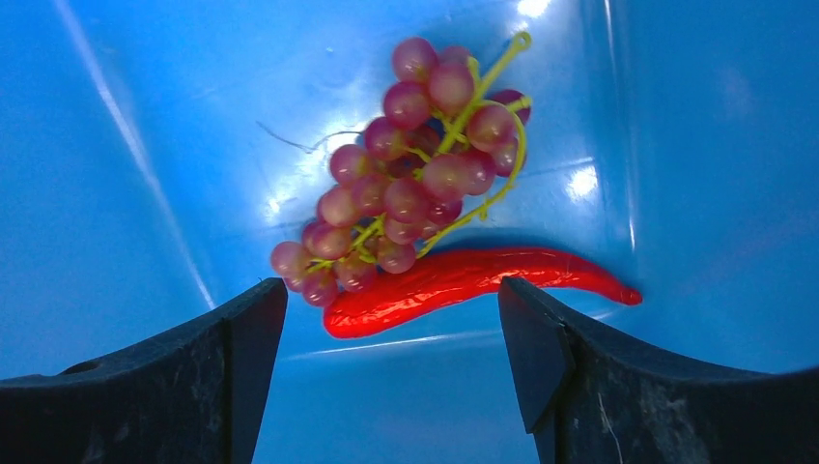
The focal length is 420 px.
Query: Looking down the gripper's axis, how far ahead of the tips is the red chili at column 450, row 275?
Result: Looks like 1.2 inches.
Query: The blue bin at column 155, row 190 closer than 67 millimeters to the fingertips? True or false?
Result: False
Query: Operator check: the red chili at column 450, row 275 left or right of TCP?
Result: Right, as far as I can tell.
